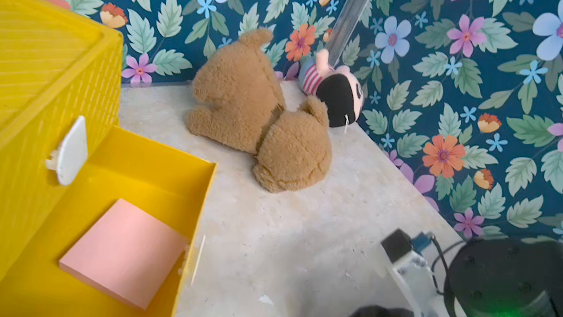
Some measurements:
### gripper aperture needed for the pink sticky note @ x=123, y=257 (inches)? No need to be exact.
About 3 inches.

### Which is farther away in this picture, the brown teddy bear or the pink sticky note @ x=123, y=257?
The brown teddy bear.

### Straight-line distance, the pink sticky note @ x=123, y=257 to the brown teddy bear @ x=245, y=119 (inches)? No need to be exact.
About 10 inches.

